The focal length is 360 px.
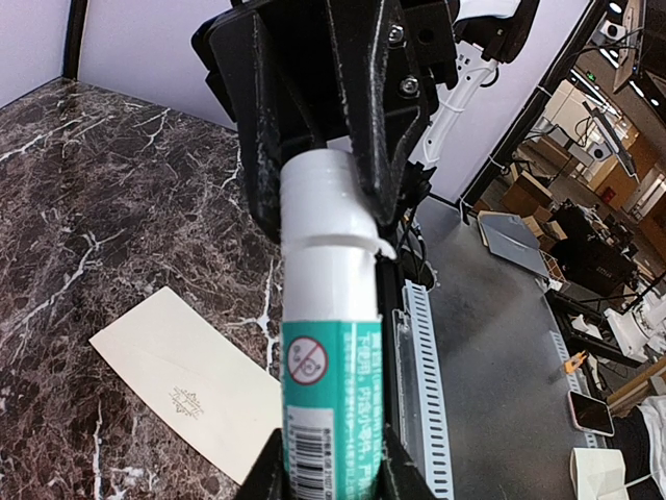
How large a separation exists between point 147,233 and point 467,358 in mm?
468

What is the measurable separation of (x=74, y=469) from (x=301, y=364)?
0.281 metres

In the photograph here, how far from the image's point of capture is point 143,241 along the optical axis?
39.6 centimetres

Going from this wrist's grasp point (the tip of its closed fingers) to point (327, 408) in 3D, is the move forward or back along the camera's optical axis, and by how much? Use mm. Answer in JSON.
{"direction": "back", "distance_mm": 26}

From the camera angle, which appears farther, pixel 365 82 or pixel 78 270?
pixel 78 270

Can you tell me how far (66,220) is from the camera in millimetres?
361

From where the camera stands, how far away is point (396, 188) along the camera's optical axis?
91 millimetres

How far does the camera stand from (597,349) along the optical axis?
63.9 centimetres

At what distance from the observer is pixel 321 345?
7.0cm

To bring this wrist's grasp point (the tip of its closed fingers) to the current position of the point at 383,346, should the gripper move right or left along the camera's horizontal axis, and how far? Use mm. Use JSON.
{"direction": "right", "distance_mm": 71}

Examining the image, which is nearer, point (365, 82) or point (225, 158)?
point (365, 82)

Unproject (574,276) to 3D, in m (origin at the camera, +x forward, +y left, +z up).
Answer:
(2.945, -2.487, -0.249)

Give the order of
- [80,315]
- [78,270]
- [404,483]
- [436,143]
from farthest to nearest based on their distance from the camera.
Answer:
[436,143] → [78,270] → [80,315] → [404,483]

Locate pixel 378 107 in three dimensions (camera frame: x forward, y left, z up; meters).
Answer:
(0.081, -0.013, 0.035)

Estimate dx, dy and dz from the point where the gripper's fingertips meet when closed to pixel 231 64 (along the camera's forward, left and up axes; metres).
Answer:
(0.004, 0.031, 0.111)

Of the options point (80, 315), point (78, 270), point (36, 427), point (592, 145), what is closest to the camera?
point (36, 427)

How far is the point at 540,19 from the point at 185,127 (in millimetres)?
741

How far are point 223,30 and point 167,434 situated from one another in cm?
29.9

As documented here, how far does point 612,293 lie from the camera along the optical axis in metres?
3.017

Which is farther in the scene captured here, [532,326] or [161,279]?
[532,326]

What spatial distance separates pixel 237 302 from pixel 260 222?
0.328 metres

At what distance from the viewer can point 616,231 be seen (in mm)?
2934

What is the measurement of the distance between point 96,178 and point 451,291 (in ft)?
1.910

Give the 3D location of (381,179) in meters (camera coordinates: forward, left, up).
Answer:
(0.077, -0.013, 0.016)

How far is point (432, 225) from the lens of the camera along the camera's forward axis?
2.340 ft

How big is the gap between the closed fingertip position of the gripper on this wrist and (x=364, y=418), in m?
0.032

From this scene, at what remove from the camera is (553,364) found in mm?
554
